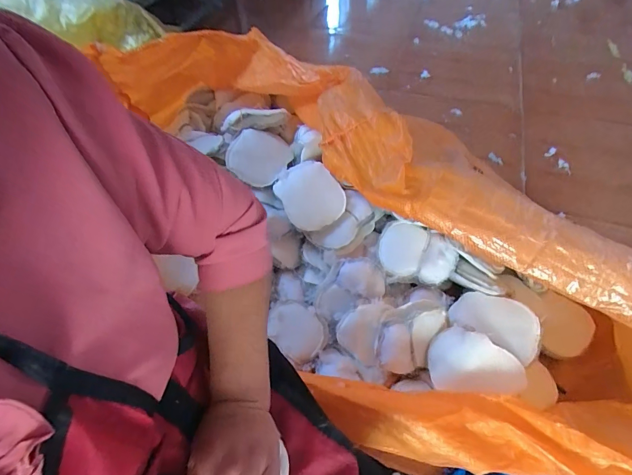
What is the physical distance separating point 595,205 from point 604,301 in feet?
3.31

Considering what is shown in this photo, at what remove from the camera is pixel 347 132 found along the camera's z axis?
1.539ft

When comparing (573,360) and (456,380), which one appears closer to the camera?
(456,380)

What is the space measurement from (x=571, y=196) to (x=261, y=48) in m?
1.13

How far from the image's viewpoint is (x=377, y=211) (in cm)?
87.5

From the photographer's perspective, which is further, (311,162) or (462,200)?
(311,162)

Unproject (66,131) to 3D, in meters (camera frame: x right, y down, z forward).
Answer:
(-0.143, -0.061, 0.198)

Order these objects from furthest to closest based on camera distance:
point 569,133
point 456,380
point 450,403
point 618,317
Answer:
point 569,133 > point 456,380 > point 450,403 > point 618,317

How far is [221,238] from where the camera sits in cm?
37.1

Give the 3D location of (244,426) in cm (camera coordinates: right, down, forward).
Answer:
(-6.9, 18.2, 33.2)

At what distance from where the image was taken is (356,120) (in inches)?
19.04

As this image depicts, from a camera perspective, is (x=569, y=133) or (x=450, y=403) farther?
(x=569, y=133)

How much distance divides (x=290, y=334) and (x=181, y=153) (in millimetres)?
531

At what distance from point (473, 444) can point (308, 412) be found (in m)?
0.36

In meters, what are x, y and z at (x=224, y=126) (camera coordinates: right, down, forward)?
(-0.236, -0.286, 0.892)

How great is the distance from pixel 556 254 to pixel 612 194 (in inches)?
41.93

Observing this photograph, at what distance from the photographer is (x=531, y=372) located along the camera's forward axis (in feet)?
2.24

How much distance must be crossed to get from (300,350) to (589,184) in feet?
3.78

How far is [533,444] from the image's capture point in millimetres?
579

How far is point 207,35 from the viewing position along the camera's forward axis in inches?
33.57

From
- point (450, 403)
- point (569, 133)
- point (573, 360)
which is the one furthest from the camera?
point (569, 133)

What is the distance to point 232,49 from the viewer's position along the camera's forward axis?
878mm

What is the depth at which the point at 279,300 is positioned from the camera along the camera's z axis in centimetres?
78.4
